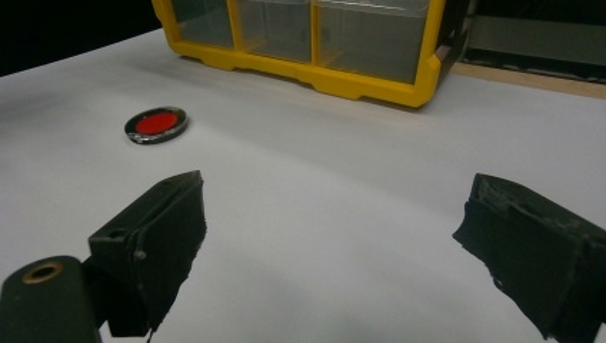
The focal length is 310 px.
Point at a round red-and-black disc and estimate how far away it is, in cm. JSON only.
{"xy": [156, 125], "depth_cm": 31.2}
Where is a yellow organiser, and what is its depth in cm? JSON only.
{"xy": [373, 49], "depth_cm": 31.4}
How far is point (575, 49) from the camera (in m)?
1.183
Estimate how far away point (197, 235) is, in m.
0.088
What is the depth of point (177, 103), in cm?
36.4
